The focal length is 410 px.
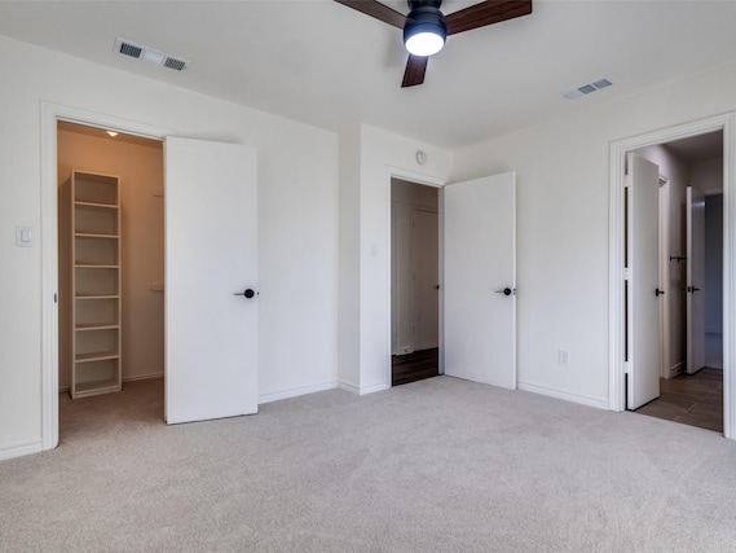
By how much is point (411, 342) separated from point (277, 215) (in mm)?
3030

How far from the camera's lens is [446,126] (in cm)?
379

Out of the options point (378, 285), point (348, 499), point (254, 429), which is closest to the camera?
point (348, 499)

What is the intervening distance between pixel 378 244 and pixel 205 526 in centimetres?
265

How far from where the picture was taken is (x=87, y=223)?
415 centimetres

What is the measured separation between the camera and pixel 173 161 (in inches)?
119

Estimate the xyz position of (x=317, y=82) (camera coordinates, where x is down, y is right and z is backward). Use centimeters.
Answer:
(-140, -36, -296)

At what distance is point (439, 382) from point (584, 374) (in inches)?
53.1

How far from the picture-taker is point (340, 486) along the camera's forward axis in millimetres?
2084

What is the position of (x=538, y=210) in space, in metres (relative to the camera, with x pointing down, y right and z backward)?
(-0.61, 1.58, -3.73)

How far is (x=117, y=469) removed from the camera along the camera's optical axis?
2.31 meters

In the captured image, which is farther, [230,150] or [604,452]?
[230,150]

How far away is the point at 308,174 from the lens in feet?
12.6

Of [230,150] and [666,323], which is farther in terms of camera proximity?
[666,323]

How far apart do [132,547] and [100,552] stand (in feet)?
0.37

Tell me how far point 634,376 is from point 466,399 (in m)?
1.36

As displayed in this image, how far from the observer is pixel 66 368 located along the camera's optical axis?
400 cm

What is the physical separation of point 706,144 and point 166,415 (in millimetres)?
5529

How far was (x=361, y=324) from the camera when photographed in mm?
3751

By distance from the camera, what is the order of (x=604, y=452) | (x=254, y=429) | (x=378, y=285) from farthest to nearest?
(x=378, y=285) → (x=254, y=429) → (x=604, y=452)

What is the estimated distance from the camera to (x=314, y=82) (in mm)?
2961

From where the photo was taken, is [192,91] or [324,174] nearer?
[192,91]

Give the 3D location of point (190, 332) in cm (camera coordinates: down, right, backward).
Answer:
(41, -130, -307)
